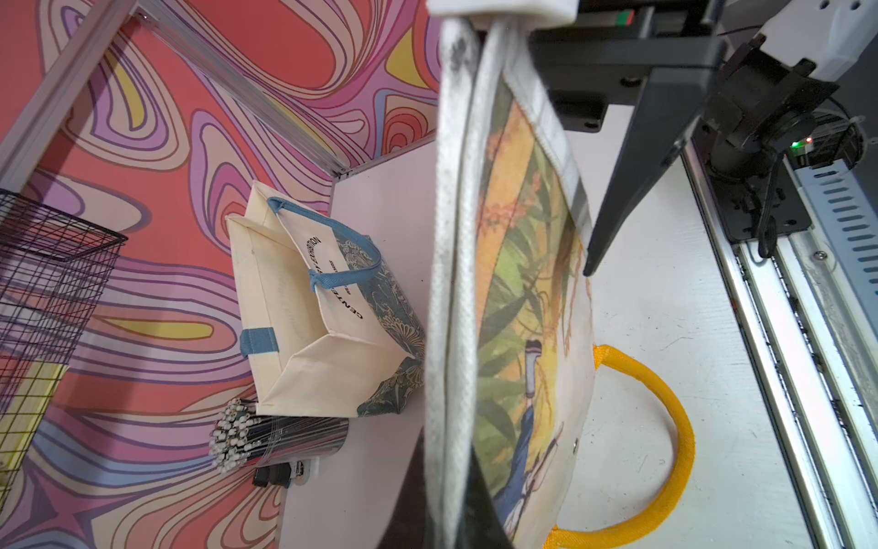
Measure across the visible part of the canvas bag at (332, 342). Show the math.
Real span ≈ 28.5 cm
Opposite edges: (317, 213), (341, 416)
Span in the image = sqrt((341 - 317)^2 + (416 - 213)^2) = 204 px
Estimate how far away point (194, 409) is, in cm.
50.1
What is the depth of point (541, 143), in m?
0.10
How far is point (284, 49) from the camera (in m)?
0.58
